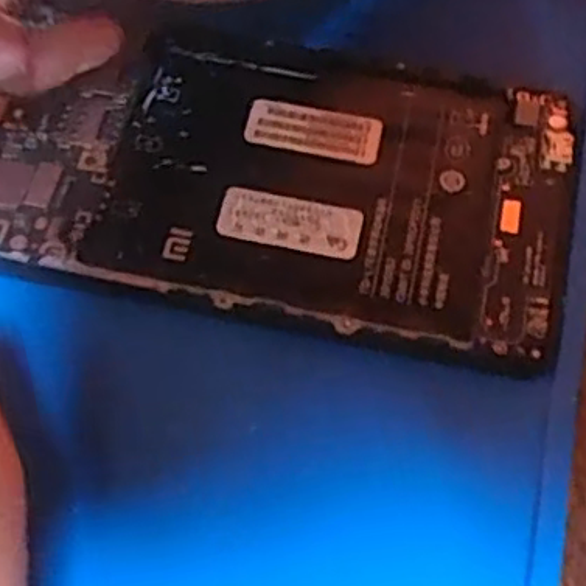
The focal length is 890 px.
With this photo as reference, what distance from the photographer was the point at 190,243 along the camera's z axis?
0.627ft

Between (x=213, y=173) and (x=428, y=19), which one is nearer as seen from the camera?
(x=213, y=173)

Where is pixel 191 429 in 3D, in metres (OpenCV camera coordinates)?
(-0.020, 0.027, 0.177)

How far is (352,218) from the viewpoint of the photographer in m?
0.195

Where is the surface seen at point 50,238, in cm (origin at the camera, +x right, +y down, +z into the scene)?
(-5.1, -1.1, 18.7)

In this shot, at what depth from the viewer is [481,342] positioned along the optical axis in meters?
0.180

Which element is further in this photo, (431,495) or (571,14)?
(571,14)

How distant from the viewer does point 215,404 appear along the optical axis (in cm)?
17.9

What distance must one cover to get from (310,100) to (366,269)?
0.153 ft

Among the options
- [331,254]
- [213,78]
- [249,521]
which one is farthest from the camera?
[213,78]

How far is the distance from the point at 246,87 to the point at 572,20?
8.7cm

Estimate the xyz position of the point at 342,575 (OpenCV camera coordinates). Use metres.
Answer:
(0.009, 0.053, 0.165)

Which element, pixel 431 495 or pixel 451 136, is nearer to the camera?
pixel 431 495

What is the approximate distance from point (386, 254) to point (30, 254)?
2.94 inches

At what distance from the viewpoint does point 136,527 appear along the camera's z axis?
0.167 metres

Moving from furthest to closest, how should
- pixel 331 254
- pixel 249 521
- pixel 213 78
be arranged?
pixel 213 78
pixel 331 254
pixel 249 521

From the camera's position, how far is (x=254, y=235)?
0.192 m

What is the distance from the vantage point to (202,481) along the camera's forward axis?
0.564ft

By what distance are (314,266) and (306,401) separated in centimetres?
2.9

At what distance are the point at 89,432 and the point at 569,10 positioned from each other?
0.159 m

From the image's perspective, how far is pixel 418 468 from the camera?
0.174 m

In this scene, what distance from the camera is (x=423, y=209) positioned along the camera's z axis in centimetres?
19.7

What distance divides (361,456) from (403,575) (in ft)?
0.078
